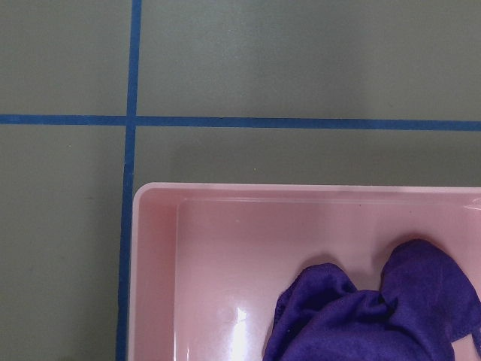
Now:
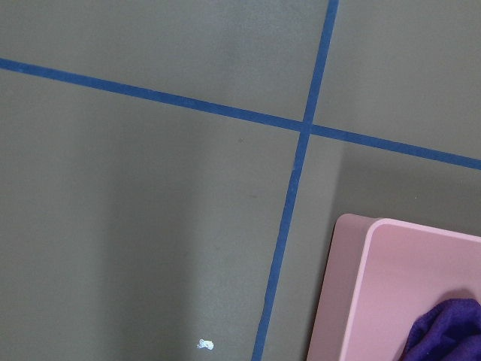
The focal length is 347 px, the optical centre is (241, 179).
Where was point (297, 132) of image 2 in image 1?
[123, 126]
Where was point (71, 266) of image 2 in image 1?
out of view
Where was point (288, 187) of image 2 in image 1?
[123, 182]
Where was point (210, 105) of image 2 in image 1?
[34, 117]
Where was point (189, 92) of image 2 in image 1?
[12, 109]
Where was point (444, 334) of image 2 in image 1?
[301, 306]
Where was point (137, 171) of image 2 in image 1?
out of view
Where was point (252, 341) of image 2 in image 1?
[113, 349]
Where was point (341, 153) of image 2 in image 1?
[170, 138]
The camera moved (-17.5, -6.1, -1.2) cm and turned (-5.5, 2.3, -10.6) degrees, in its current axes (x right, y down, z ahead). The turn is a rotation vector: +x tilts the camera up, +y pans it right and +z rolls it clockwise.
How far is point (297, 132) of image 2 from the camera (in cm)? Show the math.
In image 1: (123, 126)
Lens distortion: small
Without the rotation = (123, 126) rotated by (5.5, -2.3, 10.6) degrees = (120, 67)
Shift in x = 120 - 297 = -177 px
Pixels from centre = 120 - 241 = -121 px
Depth = (focal length · move right - pixels from centre · move ahead) / shift = (347 · (-17.5) - (-121) · (-1.2)) / (-177) = (-6072.5 - 145.2) / (-177) = -6217.7 / (-177) = 35.1 cm
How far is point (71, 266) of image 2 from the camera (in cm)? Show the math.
In image 1: out of view, so can't triangulate
Depth by eye ≈ 34.8 cm
